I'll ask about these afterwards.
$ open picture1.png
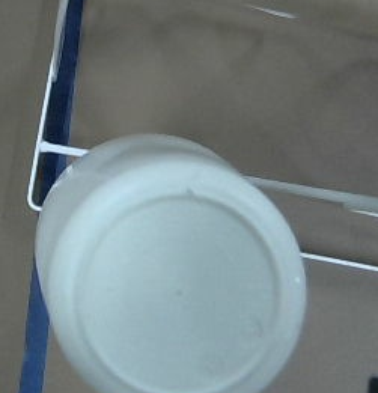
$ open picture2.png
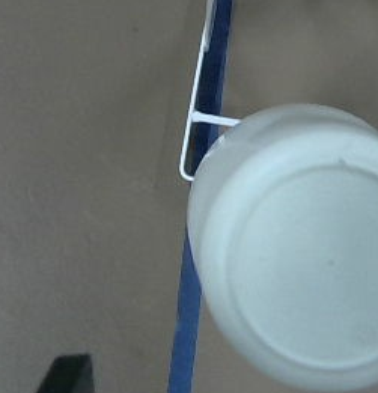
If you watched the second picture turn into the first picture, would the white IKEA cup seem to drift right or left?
Left

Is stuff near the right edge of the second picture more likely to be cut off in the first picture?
No

